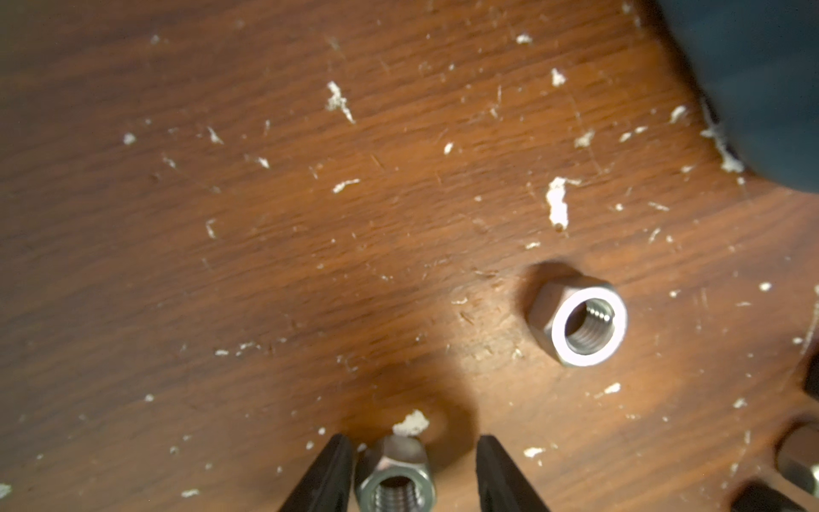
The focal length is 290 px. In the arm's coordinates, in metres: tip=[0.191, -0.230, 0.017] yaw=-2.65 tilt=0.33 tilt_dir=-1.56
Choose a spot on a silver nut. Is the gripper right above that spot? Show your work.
Silver nut: pixel (396, 481)
Where the gripper would land: (410, 441)
Offset right in the picture: about -0.005 m
Offset up in the picture: about -0.014 m
Picture right, in the arm's axes = (cos(yaw), sin(yaw)) = (cos(-2.65), sin(-2.65)) = (-0.882, -0.472)
Picture up, in the arm's axes = (-sin(yaw), cos(yaw)) = (0.472, -0.882)
Move = offset right * picture right + offset up * picture up = -0.005 * (-0.882, -0.472) + (-0.014) * (0.472, -0.882) = (-0.002, 0.015) m
Goal = tip + move = (0.191, -0.230) + (-0.002, 0.015) = (0.189, -0.215) m
Distance to move = sqrt((-0.002)^2 + 0.015^2) = 0.015 m
Lined up (within 0.02 m)? 0.015 < 0.02, so yes
